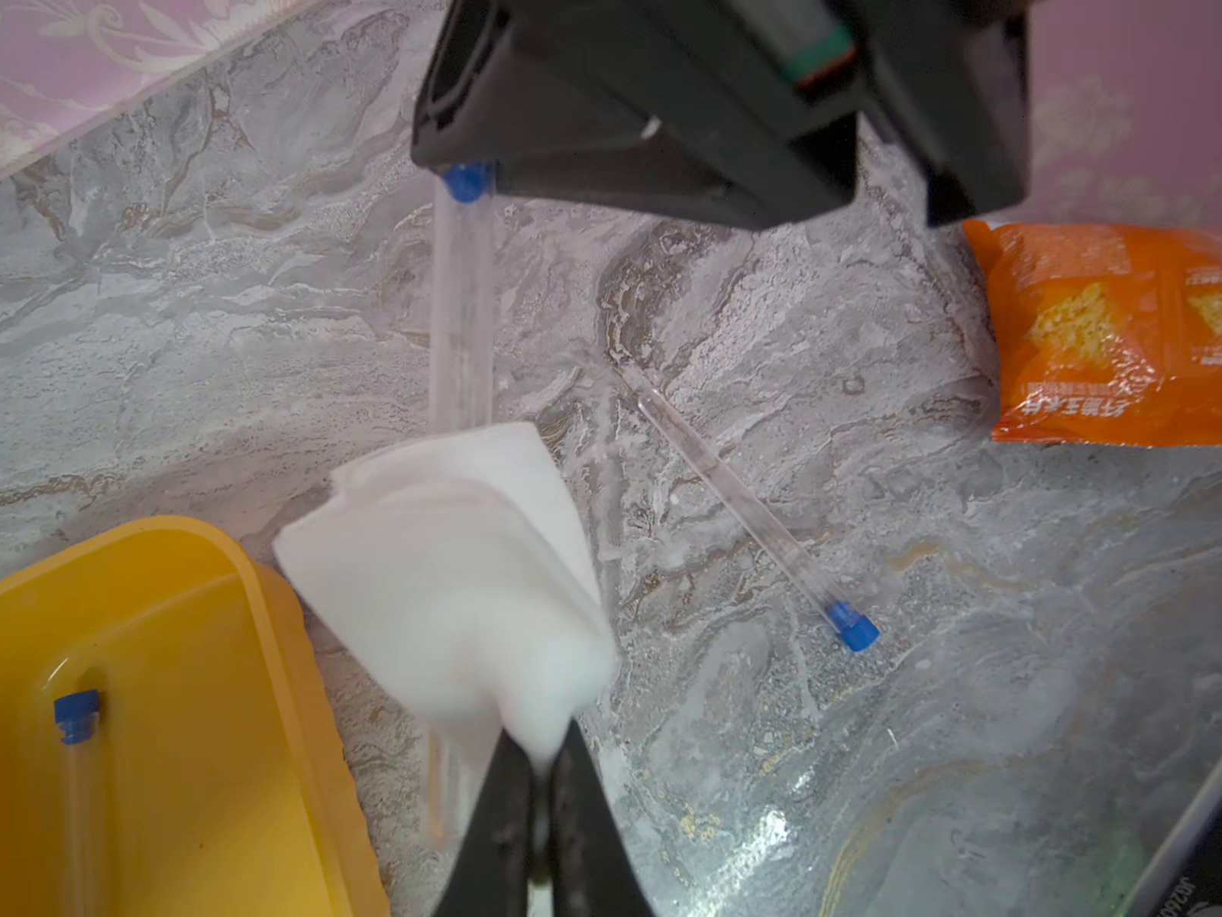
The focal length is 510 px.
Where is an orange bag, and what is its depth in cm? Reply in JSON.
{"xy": [1136, 361], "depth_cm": 25.0}
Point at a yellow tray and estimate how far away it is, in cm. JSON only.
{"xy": [147, 616], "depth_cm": 26.3}
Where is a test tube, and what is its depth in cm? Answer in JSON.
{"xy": [809, 578], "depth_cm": 26.2}
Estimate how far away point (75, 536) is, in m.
0.283
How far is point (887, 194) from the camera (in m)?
0.339
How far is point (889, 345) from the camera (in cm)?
30.5
